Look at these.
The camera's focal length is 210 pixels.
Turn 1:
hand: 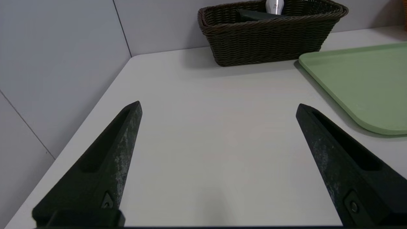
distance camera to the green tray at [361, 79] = 37.4 cm
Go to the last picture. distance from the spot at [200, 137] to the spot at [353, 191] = 23.3 cm
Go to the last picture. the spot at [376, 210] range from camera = 6.6 cm
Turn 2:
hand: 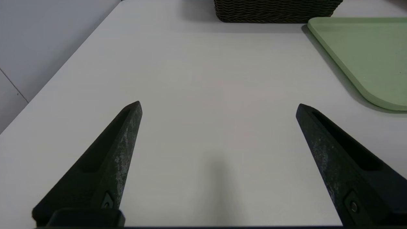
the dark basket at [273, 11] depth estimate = 41.4 cm
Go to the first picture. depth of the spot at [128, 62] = 59.9 cm
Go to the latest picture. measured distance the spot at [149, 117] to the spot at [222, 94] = 9.9 cm
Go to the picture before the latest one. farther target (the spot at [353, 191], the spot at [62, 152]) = the spot at [62, 152]
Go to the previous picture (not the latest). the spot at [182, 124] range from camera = 33.3 cm
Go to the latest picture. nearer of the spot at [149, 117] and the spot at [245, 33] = the spot at [149, 117]
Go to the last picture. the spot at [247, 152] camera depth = 20.9 cm
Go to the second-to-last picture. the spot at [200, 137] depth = 30.2 cm
